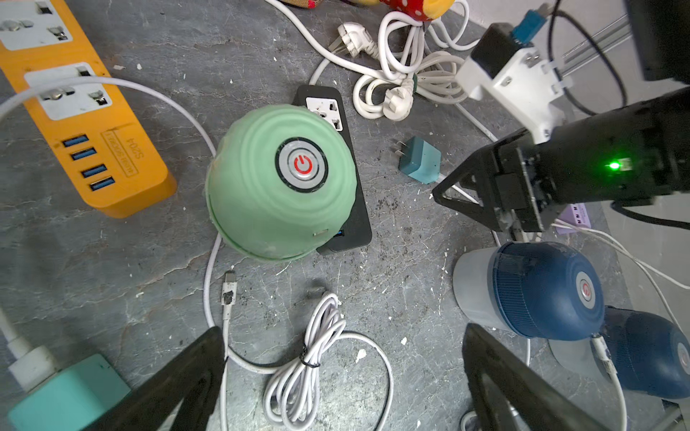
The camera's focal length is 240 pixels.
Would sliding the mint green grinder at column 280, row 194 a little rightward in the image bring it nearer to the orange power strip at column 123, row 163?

no

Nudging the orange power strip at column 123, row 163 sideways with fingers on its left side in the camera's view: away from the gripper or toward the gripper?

toward the gripper

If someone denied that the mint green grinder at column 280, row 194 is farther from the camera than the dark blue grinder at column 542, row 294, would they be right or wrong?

right

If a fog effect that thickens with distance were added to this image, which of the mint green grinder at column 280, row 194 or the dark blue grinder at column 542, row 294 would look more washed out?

the dark blue grinder

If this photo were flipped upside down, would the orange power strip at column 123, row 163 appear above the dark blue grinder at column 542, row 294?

no

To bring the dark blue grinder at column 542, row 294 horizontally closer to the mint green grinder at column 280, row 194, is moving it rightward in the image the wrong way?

yes

